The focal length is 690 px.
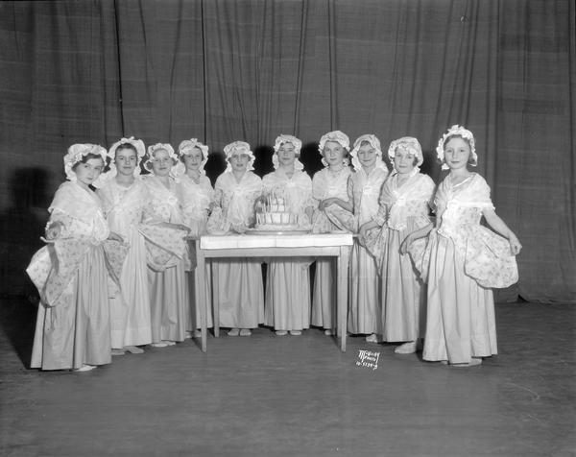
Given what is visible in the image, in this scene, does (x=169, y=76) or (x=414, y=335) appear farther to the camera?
(x=169, y=76)

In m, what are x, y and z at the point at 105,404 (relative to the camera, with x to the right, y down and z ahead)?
(-1.00, 0.96, 3.74)

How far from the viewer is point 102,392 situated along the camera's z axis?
3.98 metres

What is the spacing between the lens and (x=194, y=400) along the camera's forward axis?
3803 millimetres

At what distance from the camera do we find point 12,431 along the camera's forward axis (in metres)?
3.33

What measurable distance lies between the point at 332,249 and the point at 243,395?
1358mm

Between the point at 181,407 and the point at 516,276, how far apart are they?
232 cm

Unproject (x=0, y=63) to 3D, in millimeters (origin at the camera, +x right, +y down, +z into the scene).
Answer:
(-2989, -1711, 7133)

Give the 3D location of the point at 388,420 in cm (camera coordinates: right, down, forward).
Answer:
(51, 97, 346)

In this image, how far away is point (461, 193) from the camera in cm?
452

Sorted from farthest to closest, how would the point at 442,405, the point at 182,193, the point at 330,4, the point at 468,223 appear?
the point at 330,4, the point at 182,193, the point at 468,223, the point at 442,405

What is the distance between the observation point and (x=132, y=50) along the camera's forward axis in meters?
6.82

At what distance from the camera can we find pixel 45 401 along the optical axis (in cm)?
381

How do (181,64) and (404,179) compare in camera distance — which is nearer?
(404,179)

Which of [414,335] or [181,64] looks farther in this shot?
[181,64]

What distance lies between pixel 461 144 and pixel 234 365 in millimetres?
2108

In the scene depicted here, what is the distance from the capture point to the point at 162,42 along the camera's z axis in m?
6.83

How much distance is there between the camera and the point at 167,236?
507cm

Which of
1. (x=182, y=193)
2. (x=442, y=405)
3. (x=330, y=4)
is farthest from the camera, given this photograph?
(x=330, y=4)

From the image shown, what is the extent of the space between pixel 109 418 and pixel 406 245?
235 centimetres

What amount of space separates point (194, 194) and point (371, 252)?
4.92 ft

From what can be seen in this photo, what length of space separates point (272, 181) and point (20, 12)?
3502 mm

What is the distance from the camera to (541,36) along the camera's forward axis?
23.1 feet
